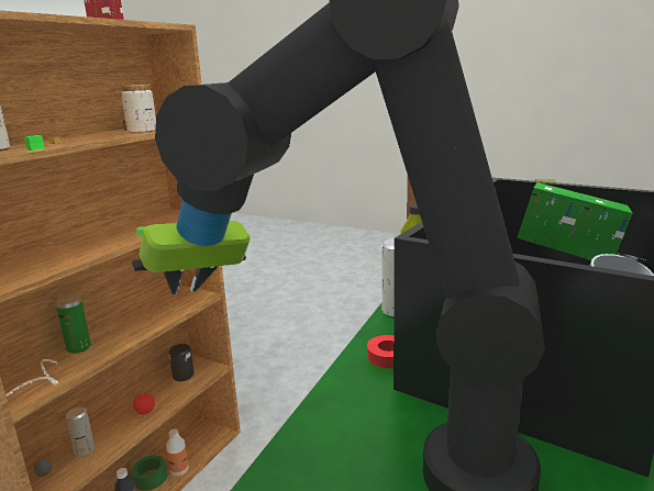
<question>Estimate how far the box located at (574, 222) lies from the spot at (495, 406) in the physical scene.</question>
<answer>38.6cm.</answer>
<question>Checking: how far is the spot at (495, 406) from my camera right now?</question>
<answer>47.6cm.</answer>
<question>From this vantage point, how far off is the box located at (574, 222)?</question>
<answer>74.5cm.</answer>
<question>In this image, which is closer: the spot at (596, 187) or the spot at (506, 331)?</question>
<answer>The spot at (506, 331).</answer>
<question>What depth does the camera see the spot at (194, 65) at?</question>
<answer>150.7cm.</answer>
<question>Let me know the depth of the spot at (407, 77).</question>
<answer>40.4cm.</answer>
